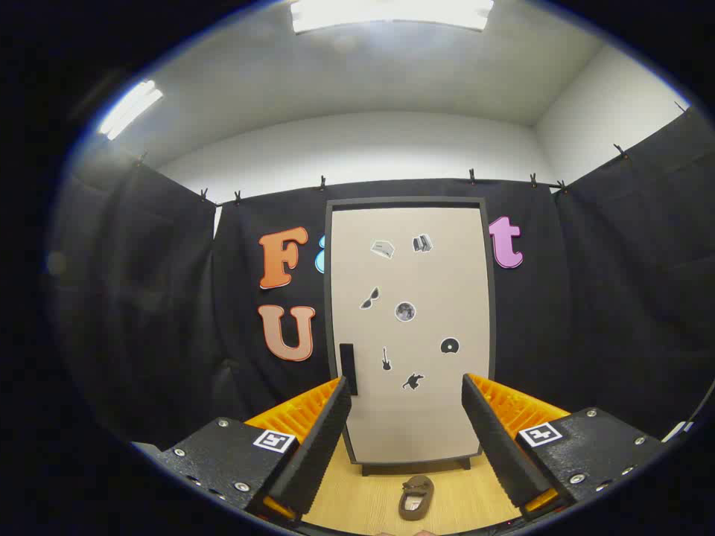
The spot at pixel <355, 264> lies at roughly 0.520 meters from the camera.
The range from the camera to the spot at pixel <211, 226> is 1.223 meters.
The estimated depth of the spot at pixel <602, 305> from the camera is 0.692 meters.
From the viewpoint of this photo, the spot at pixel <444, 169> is 1.576 meters away.
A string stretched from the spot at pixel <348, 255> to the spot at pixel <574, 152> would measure 1.873 meters.
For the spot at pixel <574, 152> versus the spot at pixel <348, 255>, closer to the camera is the spot at pixel <348, 255>.
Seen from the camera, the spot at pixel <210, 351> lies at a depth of 0.993 meters.
